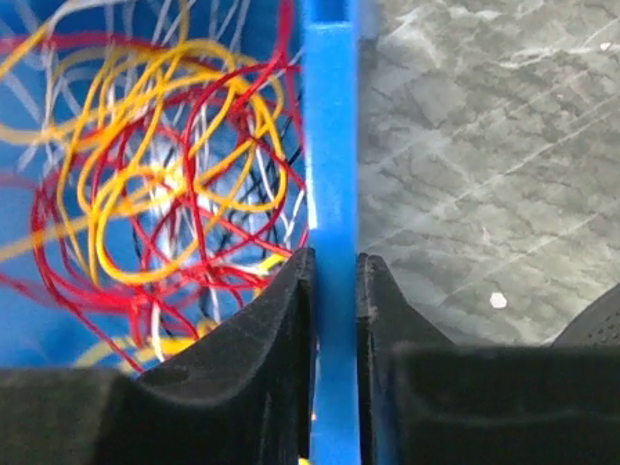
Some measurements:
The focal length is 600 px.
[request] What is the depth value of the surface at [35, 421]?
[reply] Approx. 0.034 m.
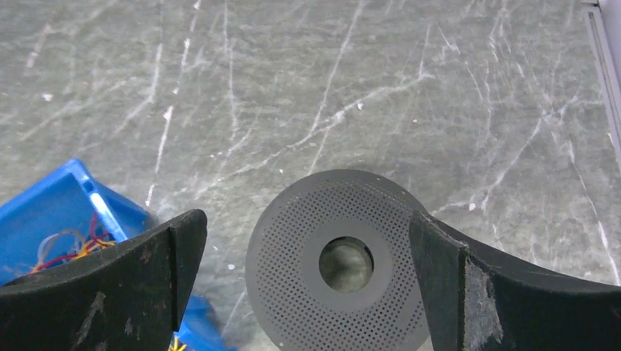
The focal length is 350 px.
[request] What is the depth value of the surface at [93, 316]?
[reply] Approx. 0.078 m.
